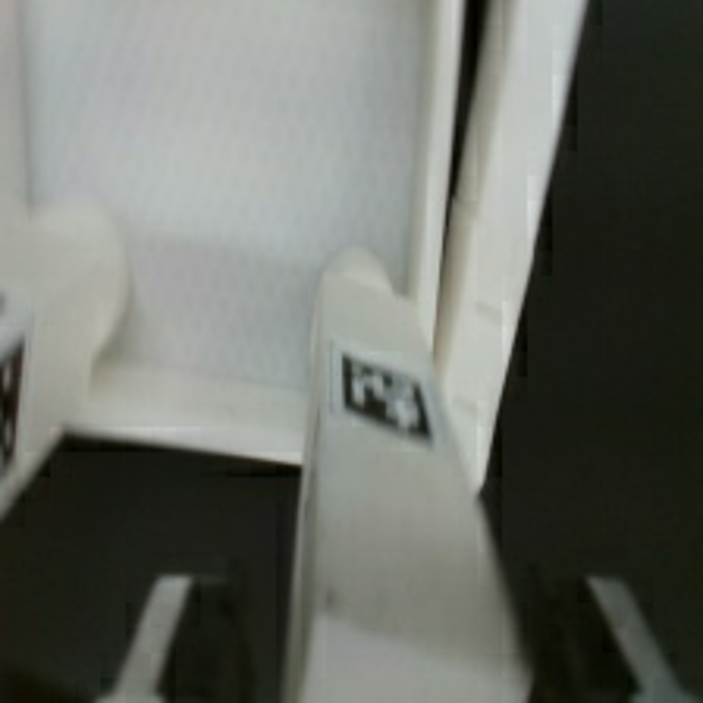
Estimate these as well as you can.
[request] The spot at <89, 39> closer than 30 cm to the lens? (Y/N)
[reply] Y
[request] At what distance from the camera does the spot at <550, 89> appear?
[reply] 15.9 cm
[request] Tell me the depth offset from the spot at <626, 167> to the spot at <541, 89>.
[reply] -3.6 cm
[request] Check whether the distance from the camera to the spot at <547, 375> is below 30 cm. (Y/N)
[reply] Y
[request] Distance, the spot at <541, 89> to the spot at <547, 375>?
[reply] 7.6 cm
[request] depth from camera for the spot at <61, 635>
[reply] 21.8 cm
